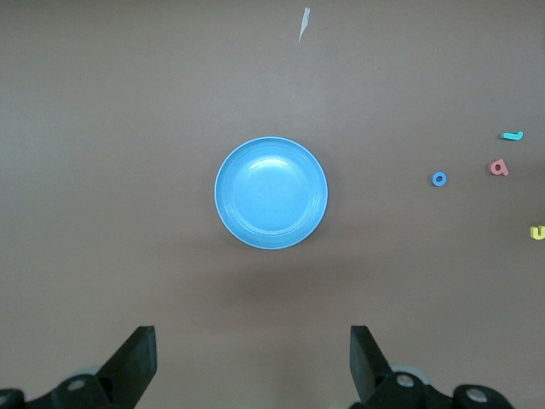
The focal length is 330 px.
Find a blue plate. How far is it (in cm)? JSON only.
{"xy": [271, 185], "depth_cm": 58.8}
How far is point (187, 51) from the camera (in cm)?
56.2
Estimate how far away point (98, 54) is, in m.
0.56
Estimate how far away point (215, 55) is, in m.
0.56
